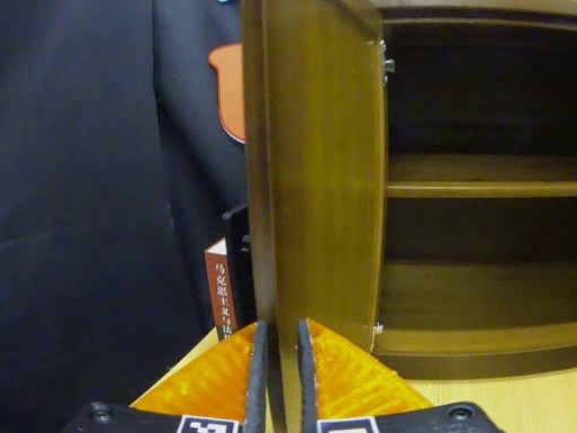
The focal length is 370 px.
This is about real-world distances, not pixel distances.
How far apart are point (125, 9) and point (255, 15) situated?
76.2cm

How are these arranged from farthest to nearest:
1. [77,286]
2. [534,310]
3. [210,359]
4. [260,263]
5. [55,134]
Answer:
[77,286] > [55,134] > [534,310] > [260,263] > [210,359]

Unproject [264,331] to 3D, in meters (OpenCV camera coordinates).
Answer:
(-0.009, 0.051, 0.133)

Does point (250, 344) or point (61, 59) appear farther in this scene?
point (61, 59)

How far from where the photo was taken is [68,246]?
662mm

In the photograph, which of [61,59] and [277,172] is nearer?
[277,172]

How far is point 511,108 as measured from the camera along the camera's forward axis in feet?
1.808

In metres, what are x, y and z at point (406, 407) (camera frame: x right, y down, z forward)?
(0.031, 0.060, 0.081)

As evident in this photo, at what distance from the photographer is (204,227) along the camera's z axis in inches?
38.42

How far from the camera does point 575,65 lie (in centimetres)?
46.9

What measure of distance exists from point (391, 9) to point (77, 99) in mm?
623

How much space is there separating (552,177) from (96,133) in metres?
0.808

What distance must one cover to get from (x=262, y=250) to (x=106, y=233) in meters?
0.720

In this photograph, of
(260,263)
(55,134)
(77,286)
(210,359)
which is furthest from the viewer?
(77,286)

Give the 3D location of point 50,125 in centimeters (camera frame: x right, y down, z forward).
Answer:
(-47.3, -18.4, 57.5)

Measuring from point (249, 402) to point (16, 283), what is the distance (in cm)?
73.6

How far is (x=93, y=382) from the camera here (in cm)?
73.9

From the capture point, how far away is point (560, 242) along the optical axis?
623 mm

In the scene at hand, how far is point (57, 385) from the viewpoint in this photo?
25.63 inches

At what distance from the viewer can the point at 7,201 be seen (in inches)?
21.16

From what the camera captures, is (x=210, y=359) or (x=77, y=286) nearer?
(x=210, y=359)

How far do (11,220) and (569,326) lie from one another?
102.6cm

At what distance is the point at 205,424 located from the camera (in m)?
0.070
